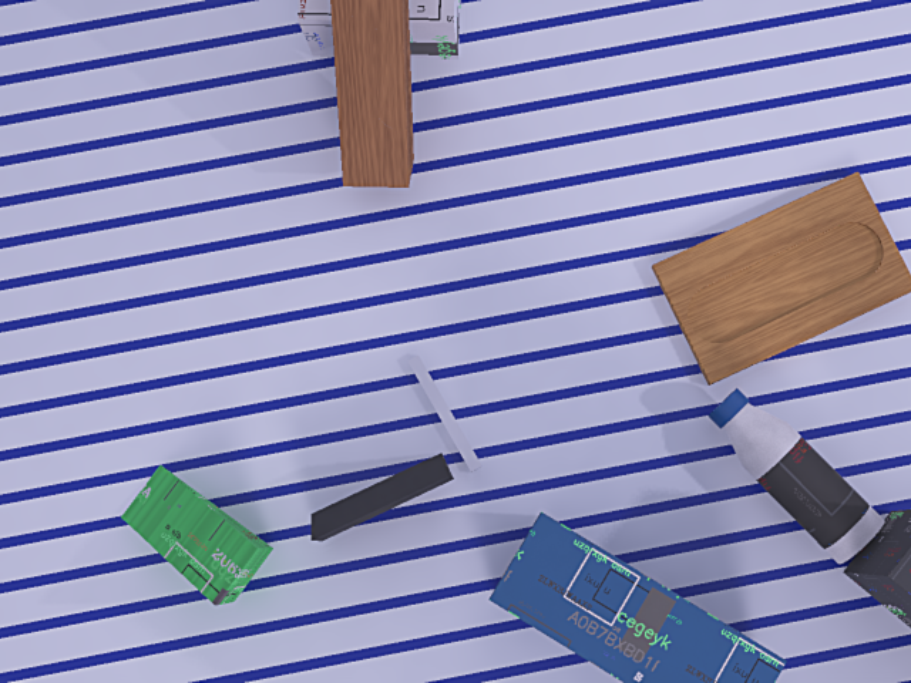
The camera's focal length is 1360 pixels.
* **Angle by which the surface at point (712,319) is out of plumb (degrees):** 90°
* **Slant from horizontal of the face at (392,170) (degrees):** 43°
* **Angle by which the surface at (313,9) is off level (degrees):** 0°
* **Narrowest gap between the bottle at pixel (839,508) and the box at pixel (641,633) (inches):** 3.3 inches
